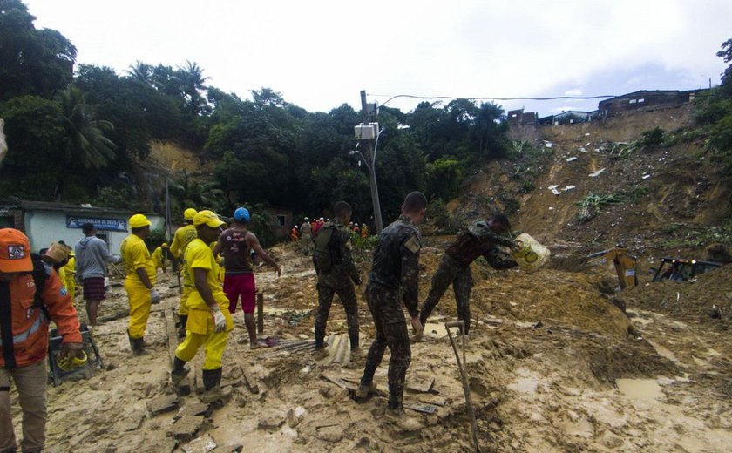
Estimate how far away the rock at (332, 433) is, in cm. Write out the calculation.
Endpoints: (318, 435), (343, 433)
True size ≈ 19.6 cm
Apparent size = √((343 - 318)² + (435 - 433)²) = 25 px
Focal length ≈ 410 px
Distance from the camera = focal length × true size / apparent size = 410 × 19.6 / 25 = 321.4 cm
